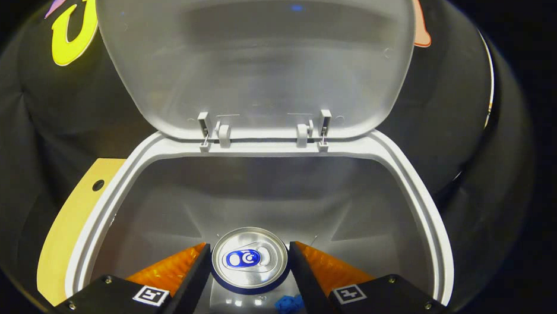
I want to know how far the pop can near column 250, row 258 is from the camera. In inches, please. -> 4.7 inches
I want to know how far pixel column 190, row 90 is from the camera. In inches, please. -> 4.4 inches
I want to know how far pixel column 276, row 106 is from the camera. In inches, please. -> 5.0 inches
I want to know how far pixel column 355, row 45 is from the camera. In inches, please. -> 3.3 inches
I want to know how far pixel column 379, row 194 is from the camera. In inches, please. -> 5.4 inches
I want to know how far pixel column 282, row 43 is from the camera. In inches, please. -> 3.4 inches
